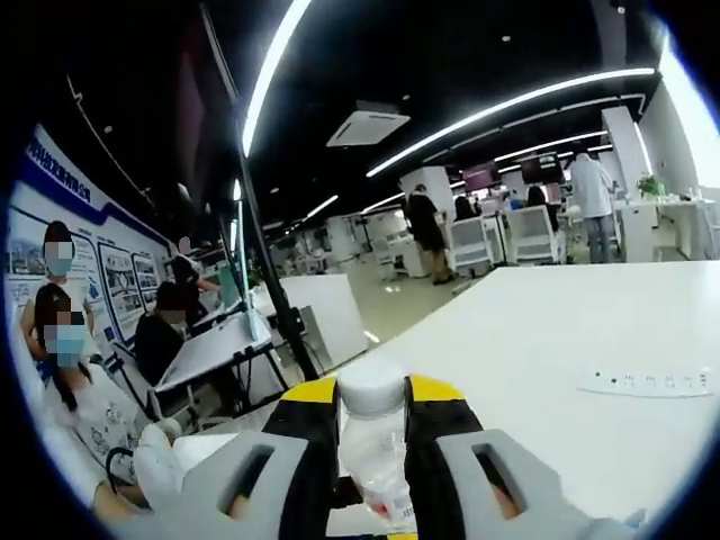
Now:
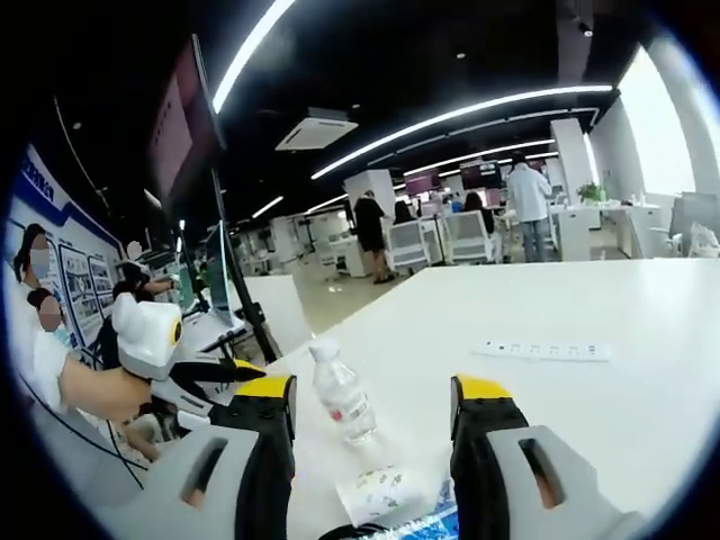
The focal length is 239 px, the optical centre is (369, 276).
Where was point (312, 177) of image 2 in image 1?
[367, 175]
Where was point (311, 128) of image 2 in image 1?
[361, 122]
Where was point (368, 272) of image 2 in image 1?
[427, 272]
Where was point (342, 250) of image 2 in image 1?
[400, 249]
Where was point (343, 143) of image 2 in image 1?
[396, 138]
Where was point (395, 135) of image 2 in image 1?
[449, 129]
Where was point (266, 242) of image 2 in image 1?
[322, 241]
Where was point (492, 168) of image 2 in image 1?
[551, 160]
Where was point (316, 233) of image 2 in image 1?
[373, 232]
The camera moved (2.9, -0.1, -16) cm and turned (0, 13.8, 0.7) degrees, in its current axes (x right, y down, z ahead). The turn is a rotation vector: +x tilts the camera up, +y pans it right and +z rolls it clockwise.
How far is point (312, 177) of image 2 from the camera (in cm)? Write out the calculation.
Same point in image 1: (367, 175)
Lens distortion: too large to triangulate
Depth ≈ 488.4 cm
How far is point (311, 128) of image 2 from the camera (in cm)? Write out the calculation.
Same point in image 1: (361, 122)
Lens distortion: too large to triangulate
Depth ≈ 272.0 cm
